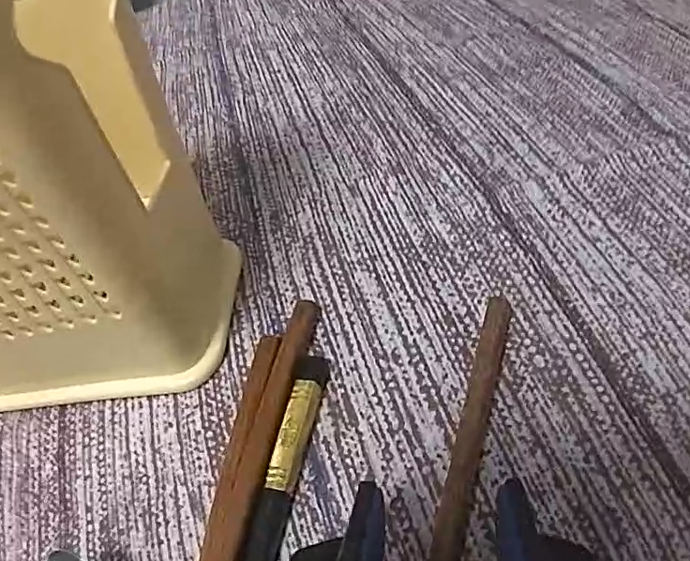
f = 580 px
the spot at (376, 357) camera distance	6.4 inches
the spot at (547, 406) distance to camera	5.5 inches
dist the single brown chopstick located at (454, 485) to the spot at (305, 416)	1.7 inches
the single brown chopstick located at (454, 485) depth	5.2 inches
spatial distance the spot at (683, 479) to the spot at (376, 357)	3.6 inches
